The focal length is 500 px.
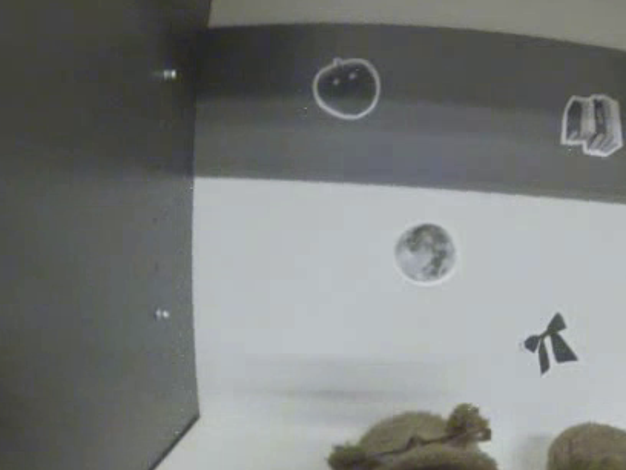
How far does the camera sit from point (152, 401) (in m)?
0.276

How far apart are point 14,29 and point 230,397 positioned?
0.297m

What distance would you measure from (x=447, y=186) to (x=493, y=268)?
6.5cm

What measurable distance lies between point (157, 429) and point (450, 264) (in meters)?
0.223

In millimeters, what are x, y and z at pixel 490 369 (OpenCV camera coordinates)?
(116, 100, 295)

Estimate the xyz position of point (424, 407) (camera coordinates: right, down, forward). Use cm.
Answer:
(7.3, 13.2, 30.4)

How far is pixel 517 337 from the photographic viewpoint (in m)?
0.291

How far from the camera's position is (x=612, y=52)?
267 millimetres

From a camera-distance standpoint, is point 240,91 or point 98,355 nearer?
point 98,355

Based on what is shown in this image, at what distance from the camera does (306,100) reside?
0.306 metres

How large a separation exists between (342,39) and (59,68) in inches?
7.39

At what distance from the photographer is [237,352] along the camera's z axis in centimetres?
33.1

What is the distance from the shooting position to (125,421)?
0.245 metres

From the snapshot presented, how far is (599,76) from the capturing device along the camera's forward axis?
271 mm

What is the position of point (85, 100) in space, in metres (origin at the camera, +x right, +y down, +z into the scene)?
(-0.103, -0.069, 0.197)

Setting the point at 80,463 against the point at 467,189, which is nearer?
the point at 80,463

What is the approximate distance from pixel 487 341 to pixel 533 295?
0.148 ft

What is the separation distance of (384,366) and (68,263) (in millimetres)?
208

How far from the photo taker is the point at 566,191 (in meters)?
0.281

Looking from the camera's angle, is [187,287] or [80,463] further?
[187,287]

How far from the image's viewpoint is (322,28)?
300 millimetres
